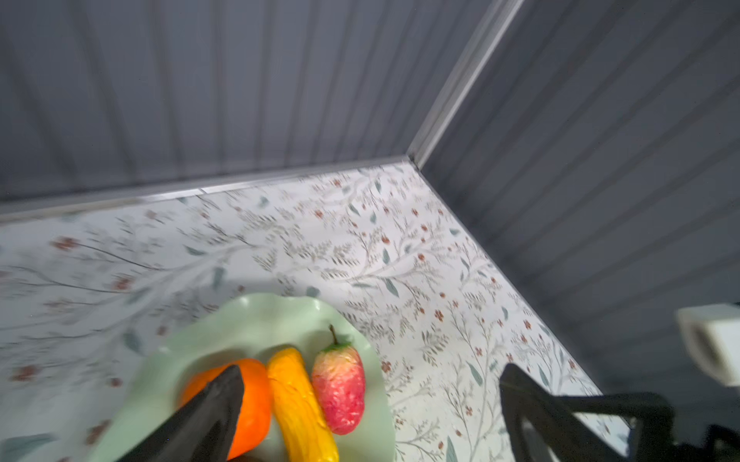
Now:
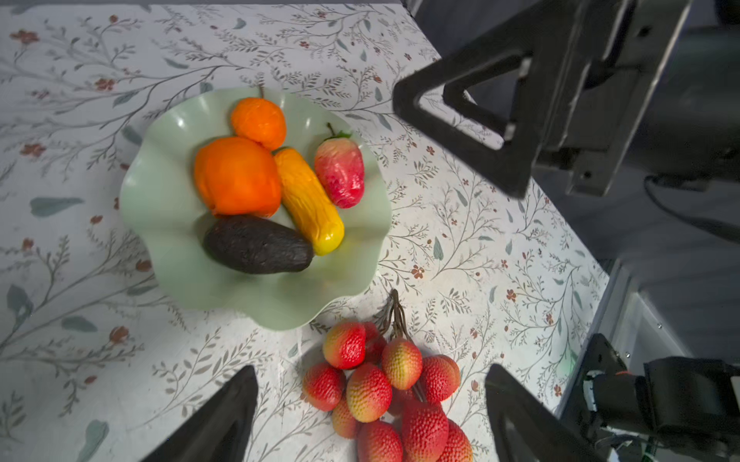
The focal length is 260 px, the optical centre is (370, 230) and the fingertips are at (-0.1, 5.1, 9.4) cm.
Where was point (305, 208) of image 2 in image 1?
[295, 434]
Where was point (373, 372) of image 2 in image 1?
out of view
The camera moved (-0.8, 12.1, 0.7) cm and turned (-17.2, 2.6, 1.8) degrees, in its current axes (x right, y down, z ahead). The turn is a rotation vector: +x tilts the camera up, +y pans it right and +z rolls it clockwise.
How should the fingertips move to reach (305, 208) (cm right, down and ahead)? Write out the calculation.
In image 1: (295, 434)
Lens distortion: small, but non-square pixels can throw off triangulation
Depth by eye ≈ 27.0 cm
Right of the camera = (x - centre x) × depth / focal length = (305 - 370) × 27.0 / 260 = -6.8 cm
Down from the camera = (y - centre y) × depth / focal length = (208 - 230) × 27.0 / 260 = -2.3 cm
Offset = (right, down, depth) - fingertips = (-6.8, -2.3, 27.0) - (-0.1, 5.1, 9.4) = (-6.7, -7.4, 17.6) cm
If I closed now, would that point be between the fingertips? no
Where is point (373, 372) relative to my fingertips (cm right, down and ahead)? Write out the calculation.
In image 1: out of view, so can't triangulate
Depth by eye ≈ 21.2 cm
Right of the camera ≈ 0.2 cm
Down from the camera ≈ 10.8 cm
Offset = (right, down, depth) - fingertips = (0.2, 10.8, 21.2) - (-0.1, 5.1, 9.4) = (0.3, 5.7, 11.8) cm
If I closed now, would that point be between the fingertips? no
